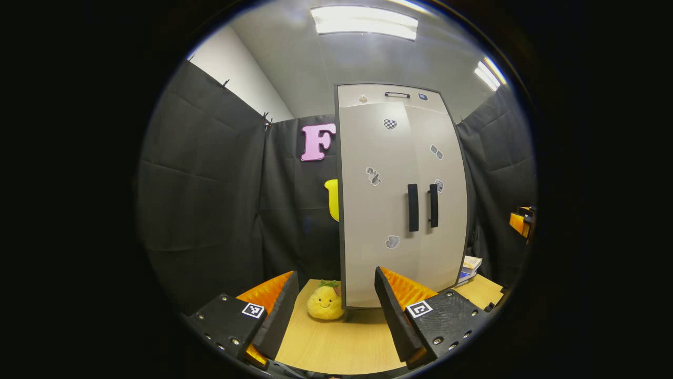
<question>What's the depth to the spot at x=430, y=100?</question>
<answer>542 millimetres</answer>
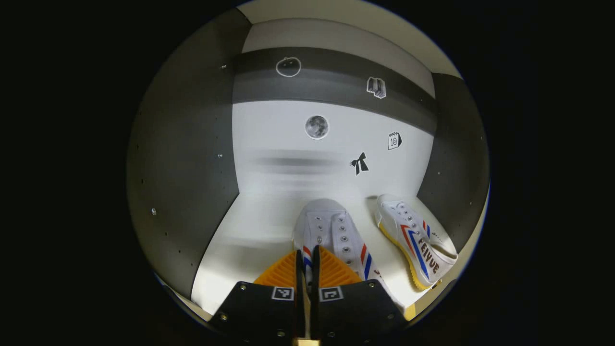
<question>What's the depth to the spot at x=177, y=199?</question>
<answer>121 millimetres</answer>
